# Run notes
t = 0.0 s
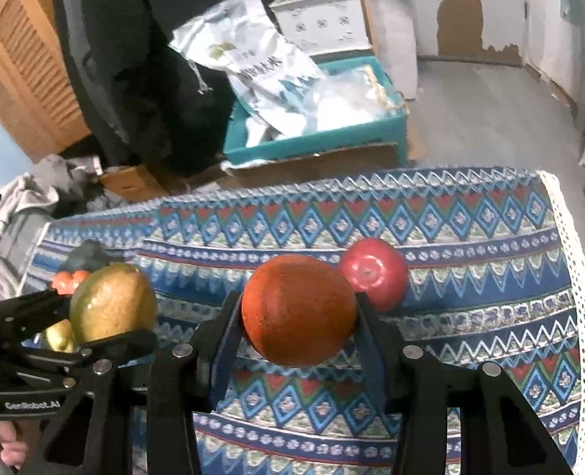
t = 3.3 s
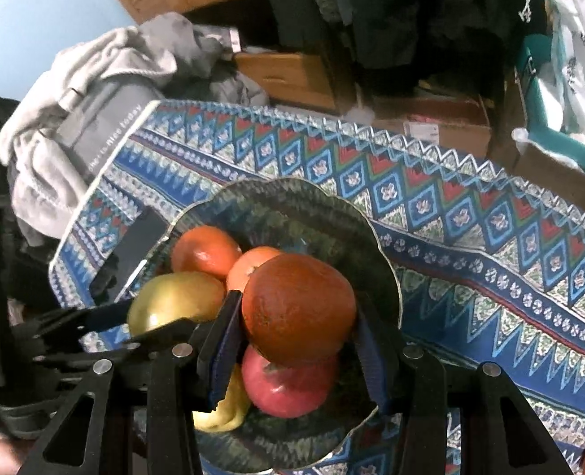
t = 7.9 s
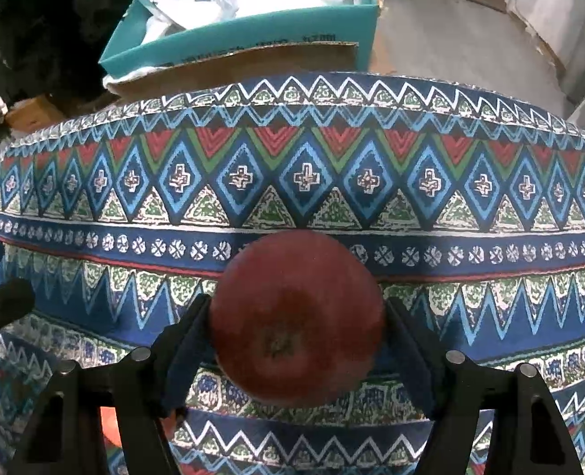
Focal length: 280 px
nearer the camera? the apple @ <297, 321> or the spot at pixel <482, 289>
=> The apple @ <297, 321>.
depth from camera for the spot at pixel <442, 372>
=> 6.6 cm.
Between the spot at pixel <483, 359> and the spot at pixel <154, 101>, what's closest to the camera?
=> The spot at pixel <483, 359>.
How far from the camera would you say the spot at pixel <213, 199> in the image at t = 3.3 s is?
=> 26.1 cm.
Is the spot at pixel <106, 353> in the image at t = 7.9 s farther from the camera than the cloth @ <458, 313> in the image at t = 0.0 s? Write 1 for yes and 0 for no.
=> 0
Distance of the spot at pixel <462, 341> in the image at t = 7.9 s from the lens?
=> 12.3 cm.
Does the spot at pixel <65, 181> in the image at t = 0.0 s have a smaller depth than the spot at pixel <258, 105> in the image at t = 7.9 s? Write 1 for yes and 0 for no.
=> 0
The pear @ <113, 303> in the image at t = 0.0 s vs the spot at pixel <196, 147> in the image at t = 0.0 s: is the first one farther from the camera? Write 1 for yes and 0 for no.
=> 0
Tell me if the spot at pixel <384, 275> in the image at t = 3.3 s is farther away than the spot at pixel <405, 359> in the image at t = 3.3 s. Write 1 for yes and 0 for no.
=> 1
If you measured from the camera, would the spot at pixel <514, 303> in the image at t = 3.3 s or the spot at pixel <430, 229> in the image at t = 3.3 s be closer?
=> The spot at pixel <514, 303> in the image at t = 3.3 s.
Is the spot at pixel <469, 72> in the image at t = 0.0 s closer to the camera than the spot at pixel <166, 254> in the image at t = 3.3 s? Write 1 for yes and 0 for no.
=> 0
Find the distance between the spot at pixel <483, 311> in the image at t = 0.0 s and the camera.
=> 22.7 cm.
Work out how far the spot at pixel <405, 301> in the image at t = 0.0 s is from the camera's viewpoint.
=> 26.7 cm.
